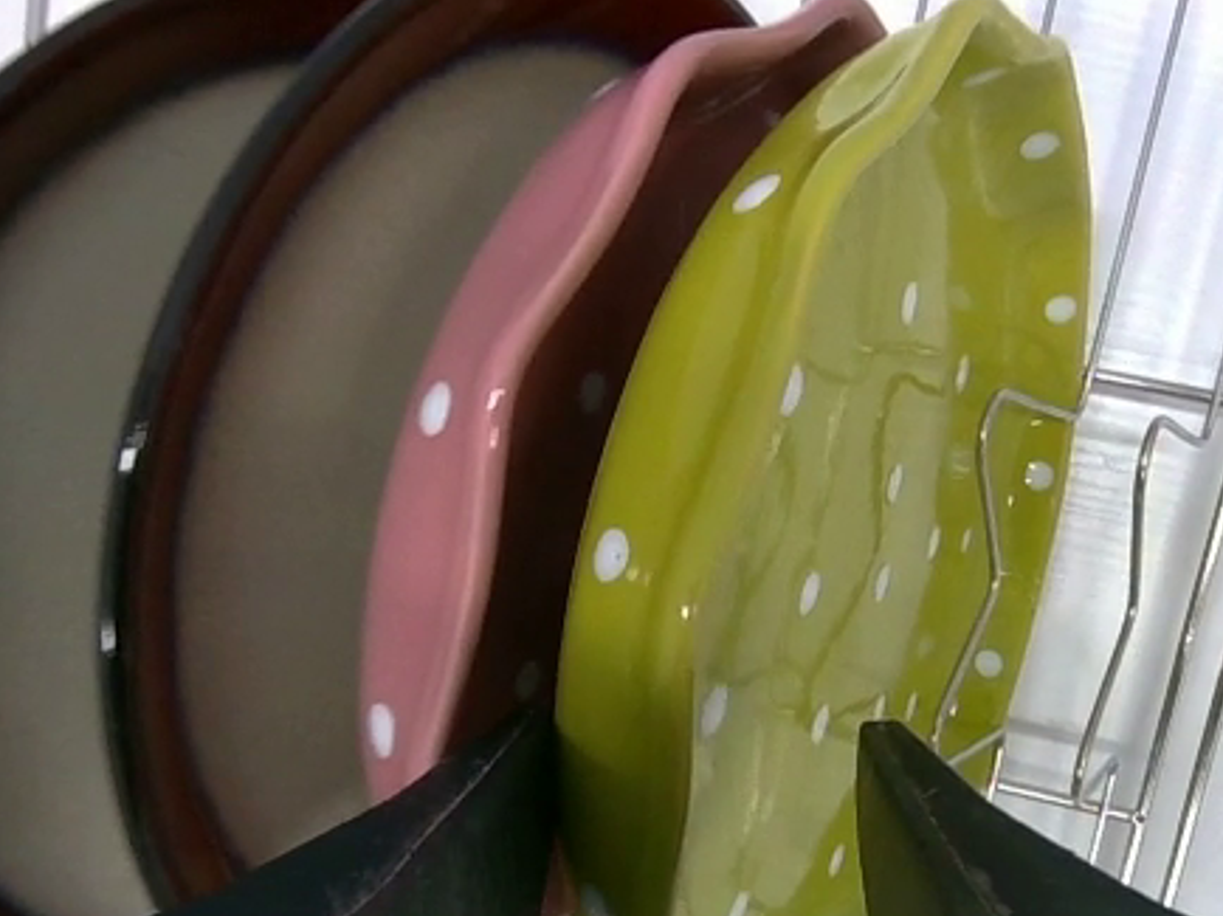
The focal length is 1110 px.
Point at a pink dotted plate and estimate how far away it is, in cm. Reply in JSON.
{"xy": [508, 421], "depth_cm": 12.7}
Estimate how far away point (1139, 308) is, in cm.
29.1
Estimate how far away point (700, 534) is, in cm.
12.5
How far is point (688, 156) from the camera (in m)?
0.152
